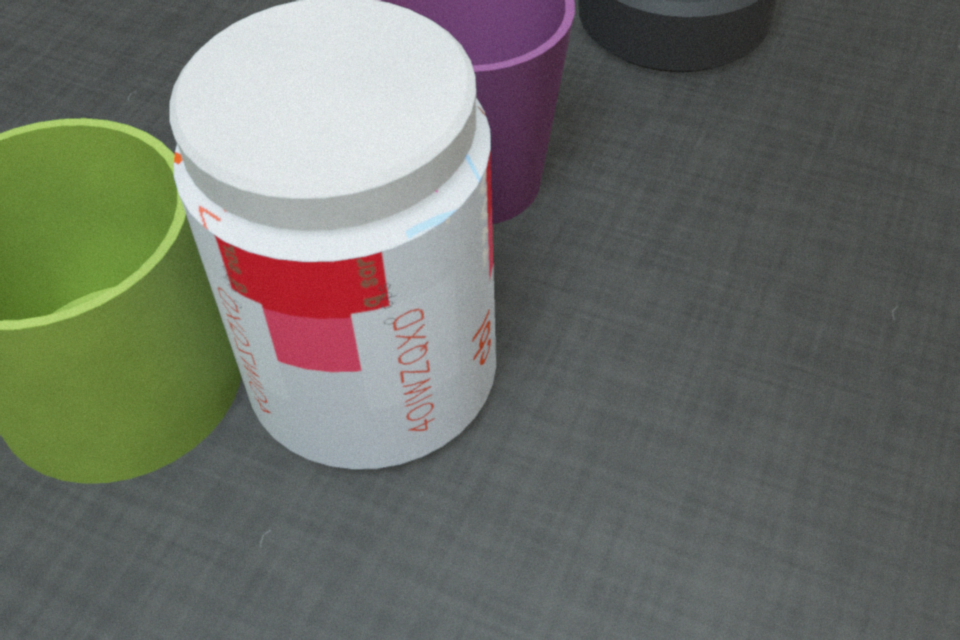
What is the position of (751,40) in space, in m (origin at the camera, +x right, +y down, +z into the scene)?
(0.115, -0.119, 0.458)

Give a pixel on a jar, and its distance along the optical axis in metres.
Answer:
(344,224), 0.257 metres

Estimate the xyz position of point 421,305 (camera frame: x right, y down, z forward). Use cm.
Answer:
(-1.5, -0.4, 28.5)

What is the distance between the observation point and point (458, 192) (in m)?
0.272

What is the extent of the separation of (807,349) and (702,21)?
0.150 metres

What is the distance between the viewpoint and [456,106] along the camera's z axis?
0.265m

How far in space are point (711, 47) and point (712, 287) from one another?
120 mm

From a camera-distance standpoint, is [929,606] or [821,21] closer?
[929,606]

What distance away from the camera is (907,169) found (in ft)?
1.386

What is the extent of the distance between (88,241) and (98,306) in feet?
0.308

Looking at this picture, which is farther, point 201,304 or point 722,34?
point 722,34

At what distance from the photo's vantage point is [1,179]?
13.28 inches

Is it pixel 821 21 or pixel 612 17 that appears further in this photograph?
pixel 821 21

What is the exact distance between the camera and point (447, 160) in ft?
0.861

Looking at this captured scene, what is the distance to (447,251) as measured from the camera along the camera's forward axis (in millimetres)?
278

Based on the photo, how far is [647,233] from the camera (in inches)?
15.94

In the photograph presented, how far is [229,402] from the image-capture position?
0.359m

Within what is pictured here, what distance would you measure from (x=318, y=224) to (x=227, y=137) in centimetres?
3.1
